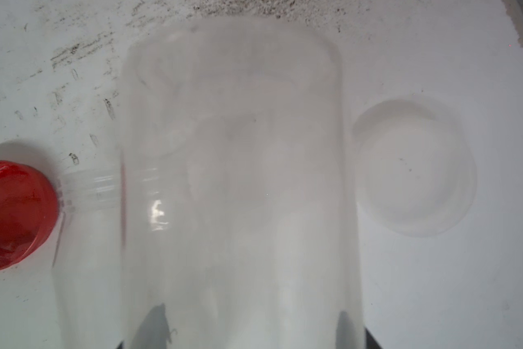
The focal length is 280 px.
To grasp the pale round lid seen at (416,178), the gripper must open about 7 centimetres.
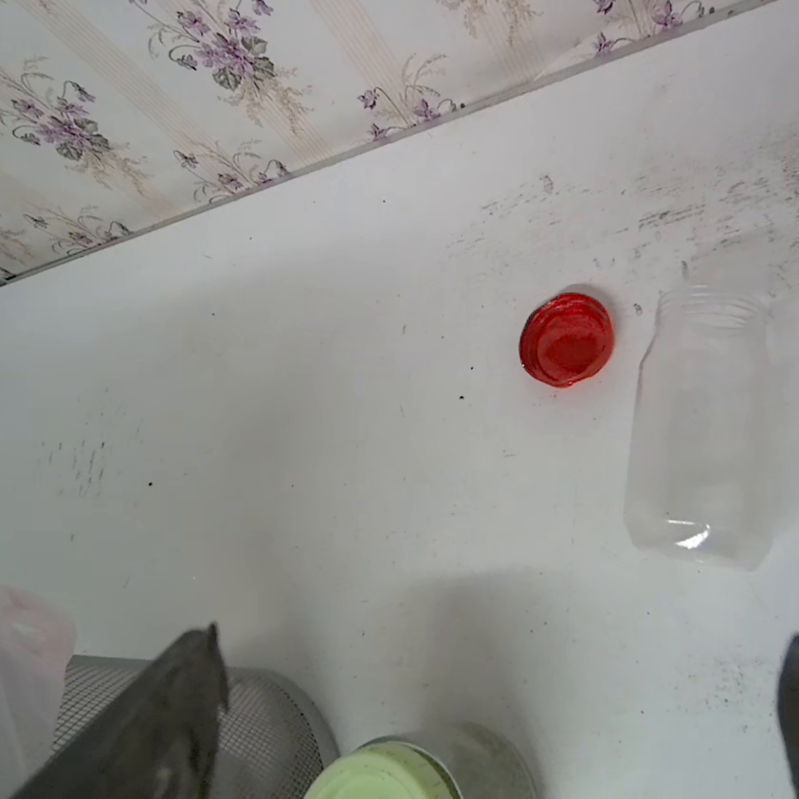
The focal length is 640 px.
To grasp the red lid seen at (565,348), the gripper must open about 7 centimetres.
